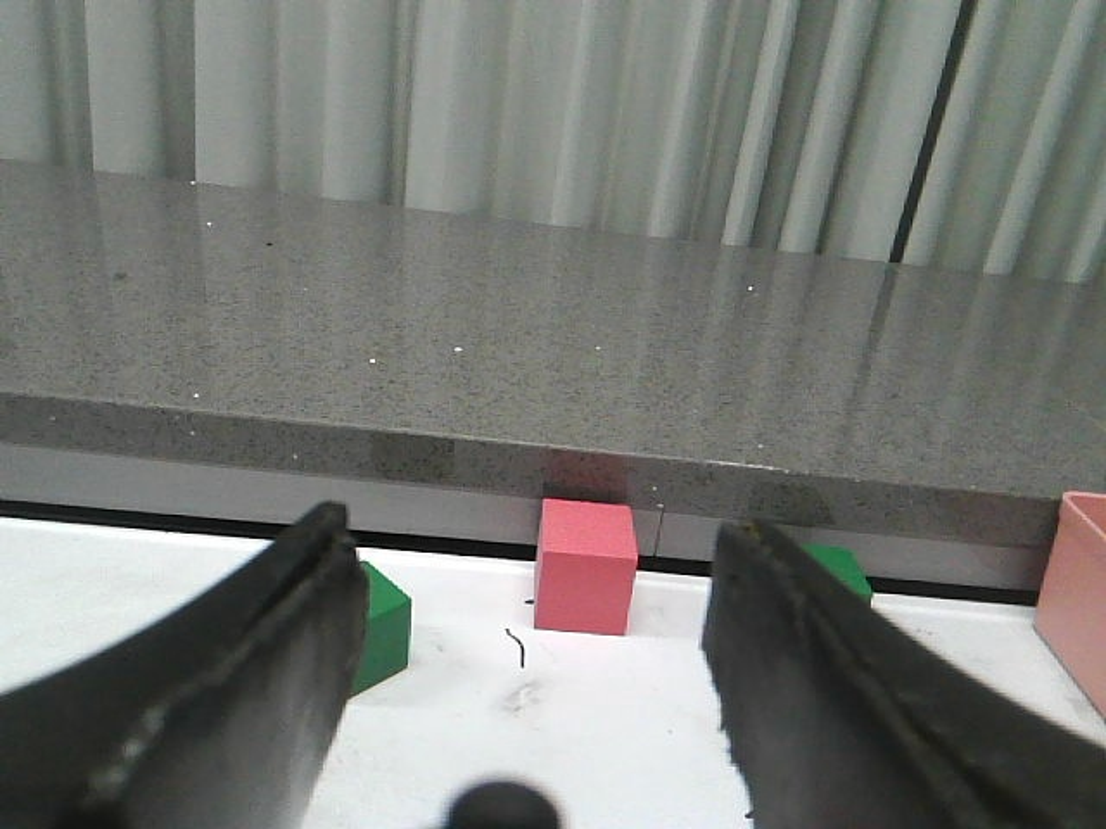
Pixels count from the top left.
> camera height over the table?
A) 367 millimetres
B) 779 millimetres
A
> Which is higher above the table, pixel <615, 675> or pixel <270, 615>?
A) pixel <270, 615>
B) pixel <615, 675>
A
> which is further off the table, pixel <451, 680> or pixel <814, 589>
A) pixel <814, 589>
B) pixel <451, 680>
A
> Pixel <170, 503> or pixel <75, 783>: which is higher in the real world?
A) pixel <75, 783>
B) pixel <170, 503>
A
